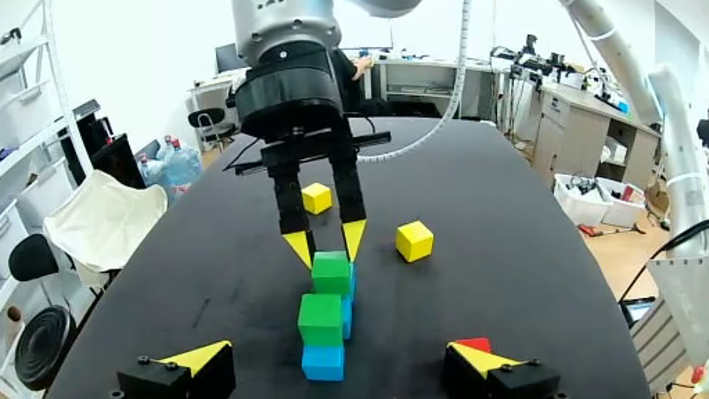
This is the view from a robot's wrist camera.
Query: To stretch a string straight from the camera to one object, which needs the shorter string, the yellow cube at column 414, row 241 or the green cube at column 319, row 323?
Result: the green cube
Query: If this scene were split into depth-ordered layers for compositing, would the layer for the yellow cube at column 414, row 241 sit above the layer for the blue cube at column 321, row 362?
Result: no
